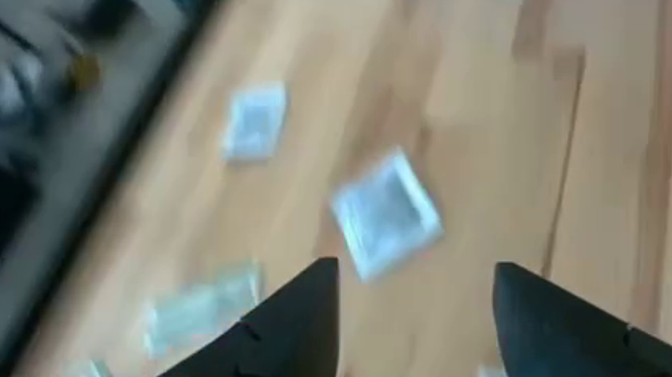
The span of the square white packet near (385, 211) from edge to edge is 52 millimetres.
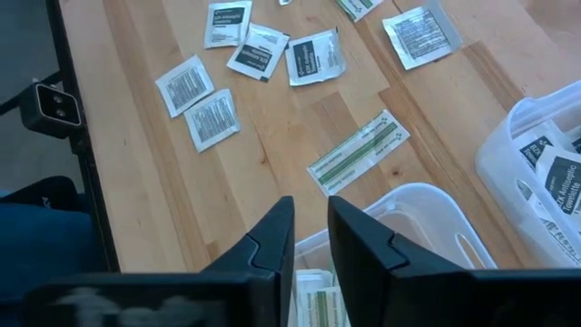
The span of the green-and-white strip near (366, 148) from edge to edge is 33 millimetres.
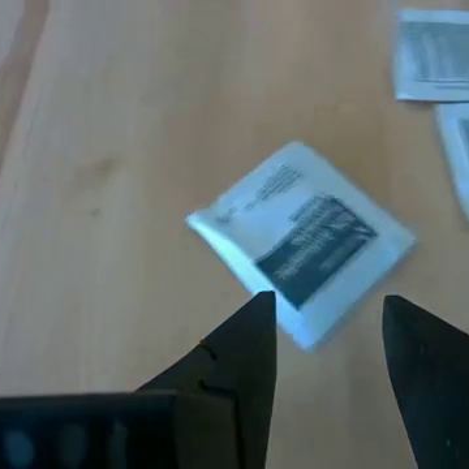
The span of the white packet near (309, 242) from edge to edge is 56 millimetres.
